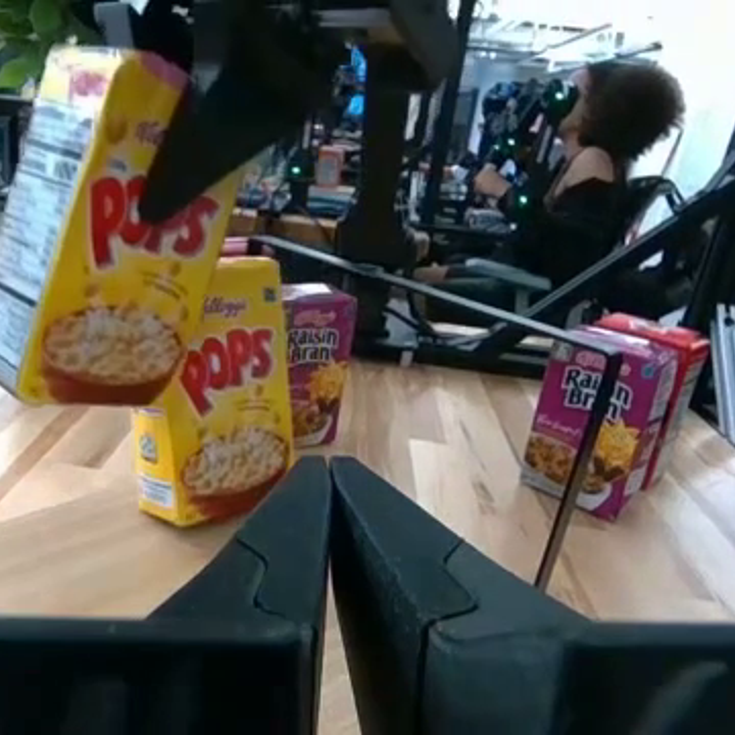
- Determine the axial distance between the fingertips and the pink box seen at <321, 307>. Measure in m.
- In the gripper's forward direction, the gap from the tips to the pink box seen at <321, 307> measures 0.389 m.
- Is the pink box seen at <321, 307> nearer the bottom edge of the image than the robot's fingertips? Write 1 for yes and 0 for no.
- 0.
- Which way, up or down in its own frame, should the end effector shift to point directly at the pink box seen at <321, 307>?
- To aim directly at the pink box seen at <321, 307>, the end effector must shift, in its own frame, down.
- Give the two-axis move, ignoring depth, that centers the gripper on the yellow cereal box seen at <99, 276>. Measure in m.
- Lining up the fingers on the yellow cereal box seen at <99, 276> means moving them 0.076 m to the left and 0.006 m up.
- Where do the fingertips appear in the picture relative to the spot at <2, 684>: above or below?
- The fingertips appear above the spot at <2, 684> in the picture.
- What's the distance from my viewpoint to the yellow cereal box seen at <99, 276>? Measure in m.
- Relative to the camera, the yellow cereal box seen at <99, 276> sits at a depth of 0.246 m.
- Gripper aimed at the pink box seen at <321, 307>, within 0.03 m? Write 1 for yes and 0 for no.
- 0
